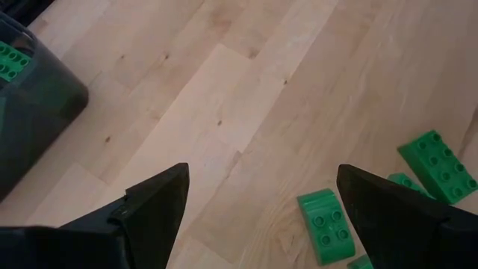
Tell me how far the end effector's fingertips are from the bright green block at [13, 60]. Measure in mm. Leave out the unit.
296

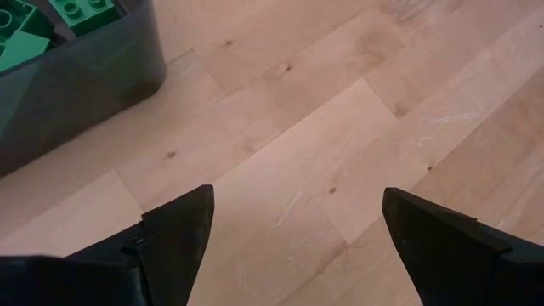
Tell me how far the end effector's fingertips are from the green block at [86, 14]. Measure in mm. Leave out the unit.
188

